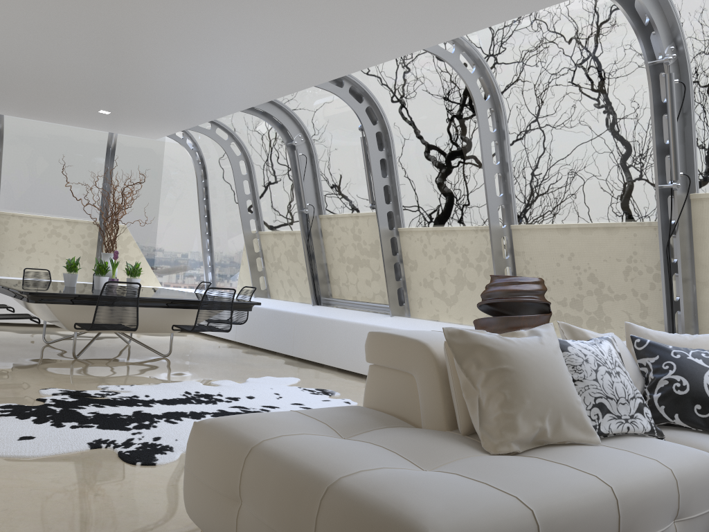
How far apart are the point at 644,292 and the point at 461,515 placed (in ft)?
12.7

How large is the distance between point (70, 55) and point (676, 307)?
5510 millimetres

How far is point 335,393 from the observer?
5.86 metres

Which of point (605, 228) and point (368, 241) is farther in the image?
point (368, 241)

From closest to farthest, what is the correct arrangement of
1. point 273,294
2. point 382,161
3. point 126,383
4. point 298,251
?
point 126,383 → point 382,161 → point 298,251 → point 273,294

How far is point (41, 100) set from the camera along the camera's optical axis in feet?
23.6

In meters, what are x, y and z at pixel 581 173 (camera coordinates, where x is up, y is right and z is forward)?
(0.78, 1.92, 5.20)

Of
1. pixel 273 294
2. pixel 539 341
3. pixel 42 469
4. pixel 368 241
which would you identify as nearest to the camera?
pixel 539 341

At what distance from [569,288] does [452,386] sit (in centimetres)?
317

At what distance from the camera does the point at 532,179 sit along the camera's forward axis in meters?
5.58

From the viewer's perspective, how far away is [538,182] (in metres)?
5.53

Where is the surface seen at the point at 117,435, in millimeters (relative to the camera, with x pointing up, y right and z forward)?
(-1053, -1475, 3819)

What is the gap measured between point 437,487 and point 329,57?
4.03 meters

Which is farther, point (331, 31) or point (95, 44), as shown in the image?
point (95, 44)

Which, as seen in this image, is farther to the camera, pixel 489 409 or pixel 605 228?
pixel 605 228

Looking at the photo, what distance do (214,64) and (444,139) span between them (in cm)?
236

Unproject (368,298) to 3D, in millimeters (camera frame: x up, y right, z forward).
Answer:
(-411, 169, 7667)

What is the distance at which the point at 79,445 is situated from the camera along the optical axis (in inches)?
140

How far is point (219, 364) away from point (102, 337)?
2.72m

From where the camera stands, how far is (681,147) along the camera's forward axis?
4.46m

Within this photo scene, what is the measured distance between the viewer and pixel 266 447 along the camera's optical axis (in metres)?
2.19

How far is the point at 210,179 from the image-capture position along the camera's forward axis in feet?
33.9

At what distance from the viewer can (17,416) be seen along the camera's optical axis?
4.07 m
